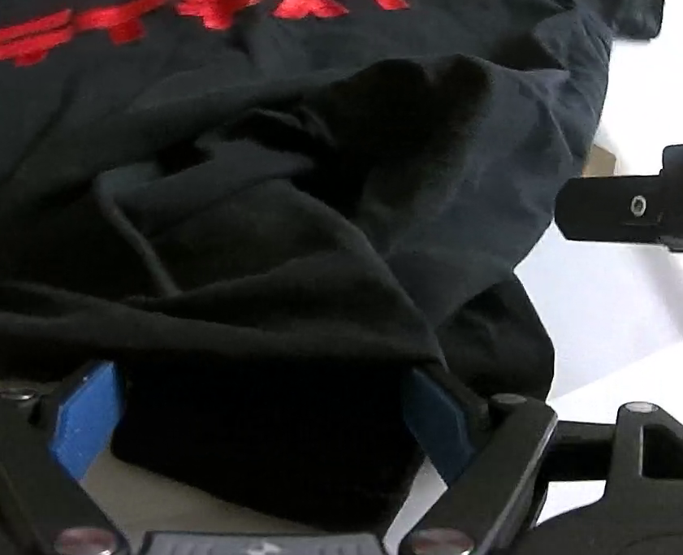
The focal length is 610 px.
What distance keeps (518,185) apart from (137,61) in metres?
0.171

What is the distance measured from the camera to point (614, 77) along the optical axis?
0.318 meters

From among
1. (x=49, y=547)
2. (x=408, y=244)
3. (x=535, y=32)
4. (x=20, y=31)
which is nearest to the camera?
(x=49, y=547)

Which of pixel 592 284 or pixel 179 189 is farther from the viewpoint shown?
pixel 592 284

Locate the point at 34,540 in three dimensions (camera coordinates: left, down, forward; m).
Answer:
(0.035, 0.032, 0.060)

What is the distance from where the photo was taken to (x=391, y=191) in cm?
18.1

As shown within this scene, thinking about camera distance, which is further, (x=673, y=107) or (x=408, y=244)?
(x=673, y=107)

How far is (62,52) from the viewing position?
0.241 m

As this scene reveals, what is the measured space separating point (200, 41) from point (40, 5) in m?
0.087

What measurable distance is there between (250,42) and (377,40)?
0.202ft

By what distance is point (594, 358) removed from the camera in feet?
0.779

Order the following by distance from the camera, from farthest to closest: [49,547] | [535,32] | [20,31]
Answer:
[535,32], [20,31], [49,547]

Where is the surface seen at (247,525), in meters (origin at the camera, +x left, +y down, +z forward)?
(0.027, 0.076, 0.173)

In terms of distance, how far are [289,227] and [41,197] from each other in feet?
0.303

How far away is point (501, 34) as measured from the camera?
298 millimetres

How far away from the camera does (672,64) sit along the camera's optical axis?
343 mm

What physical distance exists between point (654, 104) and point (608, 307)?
0.150 metres

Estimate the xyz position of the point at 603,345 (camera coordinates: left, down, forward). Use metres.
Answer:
(-0.112, 0.030, 0.241)

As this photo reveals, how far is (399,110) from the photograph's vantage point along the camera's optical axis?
19.2 centimetres

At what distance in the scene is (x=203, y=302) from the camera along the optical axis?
15.8 cm

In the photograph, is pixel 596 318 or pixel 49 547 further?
pixel 596 318

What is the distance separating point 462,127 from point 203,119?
8.9 cm

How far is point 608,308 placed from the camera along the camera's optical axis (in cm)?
24.9
